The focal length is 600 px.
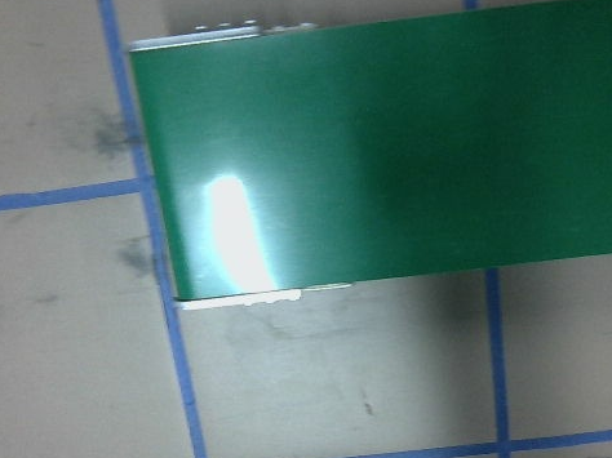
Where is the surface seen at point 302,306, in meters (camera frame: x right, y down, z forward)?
(-0.002, 0.058, 0.448)

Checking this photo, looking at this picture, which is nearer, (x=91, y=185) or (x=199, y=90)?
(x=199, y=90)

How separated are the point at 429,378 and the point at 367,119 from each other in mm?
212

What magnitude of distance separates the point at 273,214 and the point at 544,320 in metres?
0.224

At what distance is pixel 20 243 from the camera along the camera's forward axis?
45.6 cm

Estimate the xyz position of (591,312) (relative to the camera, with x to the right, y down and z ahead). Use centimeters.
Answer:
(21.4, 6.3, 43.1)

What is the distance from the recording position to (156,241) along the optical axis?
44.7 cm

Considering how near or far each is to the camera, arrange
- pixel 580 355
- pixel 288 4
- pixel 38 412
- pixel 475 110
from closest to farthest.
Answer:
pixel 475 110
pixel 288 4
pixel 580 355
pixel 38 412

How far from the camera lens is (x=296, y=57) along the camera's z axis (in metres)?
0.352

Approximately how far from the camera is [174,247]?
14.80 inches

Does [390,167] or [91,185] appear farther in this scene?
[91,185]

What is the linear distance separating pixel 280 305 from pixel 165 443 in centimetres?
14.9

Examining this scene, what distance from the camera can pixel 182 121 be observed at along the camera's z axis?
36.2cm

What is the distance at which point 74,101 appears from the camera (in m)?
0.434

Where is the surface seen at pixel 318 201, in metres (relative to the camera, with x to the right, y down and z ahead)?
(0.008, -0.016, 0.365)

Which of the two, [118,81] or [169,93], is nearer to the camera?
[169,93]

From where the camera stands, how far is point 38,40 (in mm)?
429

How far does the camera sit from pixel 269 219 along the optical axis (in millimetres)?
369

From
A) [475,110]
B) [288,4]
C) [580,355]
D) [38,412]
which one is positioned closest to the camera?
[475,110]

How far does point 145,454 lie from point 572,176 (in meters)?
0.381

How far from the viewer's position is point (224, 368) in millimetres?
461

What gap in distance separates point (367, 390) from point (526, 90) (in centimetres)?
24.8

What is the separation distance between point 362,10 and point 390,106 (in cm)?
9.3
